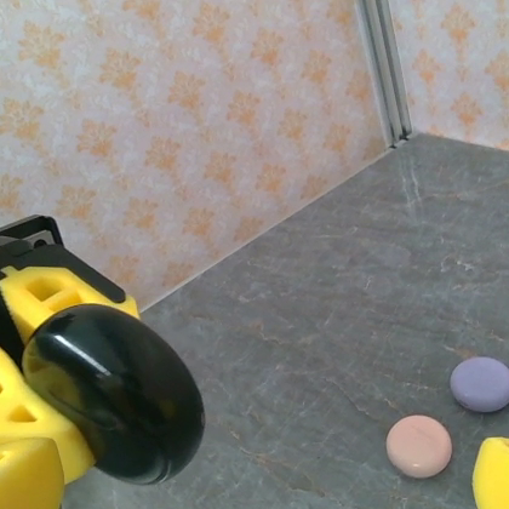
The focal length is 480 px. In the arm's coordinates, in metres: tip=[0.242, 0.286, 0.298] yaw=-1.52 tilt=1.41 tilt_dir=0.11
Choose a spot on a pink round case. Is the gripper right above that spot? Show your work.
Pink round case: at (418, 446)
Where the gripper would land: below the picture
Error right in the picture: about 0.030 m
Error up in the picture: about 0.165 m
Picture right, in the arm's axes = (cos(yaw), sin(yaw)) = (cos(-1.52), sin(-1.52)) = (0.051, -0.999)
Picture up, in the arm's axes = (-sin(yaw), cos(yaw)) = (0.999, 0.051)
Move = error right * picture right + error up * picture up = 0.030 * (0.051, -0.999) + 0.165 * (0.999, 0.051) = (0.166, -0.022) m
New position = tip + move = (0.242, 0.286) + (0.166, -0.022) = (0.408, 0.264) m
Length of the move = sqrt(0.166^2 + (-0.022)^2) = 0.167 m
Lined up (within 0.02 m)? 0.167 >= 0.02, so no
